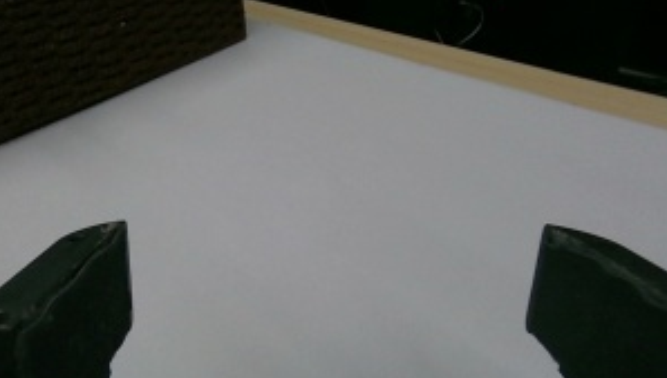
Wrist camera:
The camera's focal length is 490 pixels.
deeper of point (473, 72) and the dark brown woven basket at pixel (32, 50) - point (473, 72)
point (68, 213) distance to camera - 309 millimeters
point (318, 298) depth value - 251 millimeters
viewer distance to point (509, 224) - 292 millimeters
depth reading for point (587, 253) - 87 millimeters
